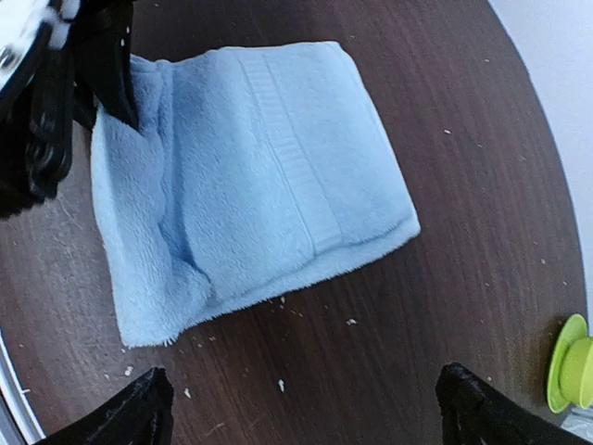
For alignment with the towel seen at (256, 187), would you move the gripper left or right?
For the towel, it's left.
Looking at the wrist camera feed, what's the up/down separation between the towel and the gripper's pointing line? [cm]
Just 3 cm up.
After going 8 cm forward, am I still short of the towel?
Yes
